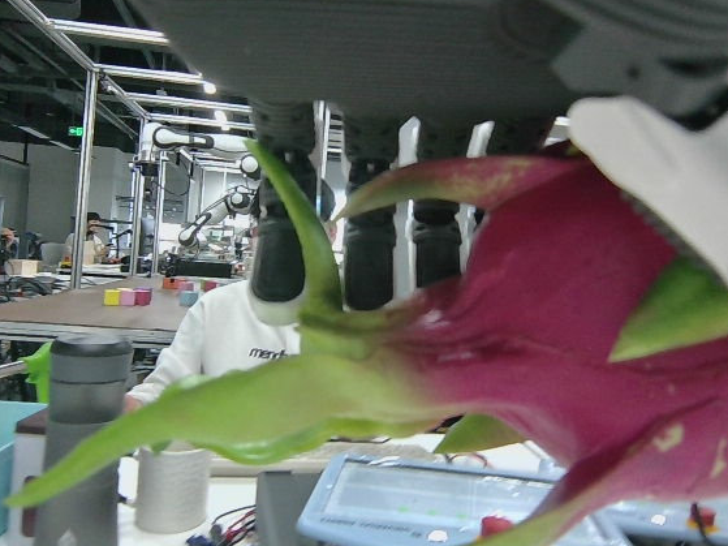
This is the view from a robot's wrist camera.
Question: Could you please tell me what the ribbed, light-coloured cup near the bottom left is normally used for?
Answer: A cup like that is normally used for holding drinks.

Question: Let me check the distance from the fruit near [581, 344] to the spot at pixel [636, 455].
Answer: Around 0.8 inches, point to point.

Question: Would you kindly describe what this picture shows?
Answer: A robotic hand holds a pink dragon fruit with green scales close to the camera, with a person in a white top, a cluttered table and white robot arms behind it.

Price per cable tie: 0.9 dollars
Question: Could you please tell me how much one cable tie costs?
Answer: One cable tie costs 0.9 dollars.

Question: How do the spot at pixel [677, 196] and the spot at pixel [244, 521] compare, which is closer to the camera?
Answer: The spot at pixel [677, 196].

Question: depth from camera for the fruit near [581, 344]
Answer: 4.1 inches or so.

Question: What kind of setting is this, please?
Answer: An indoor robotics lab or workshop

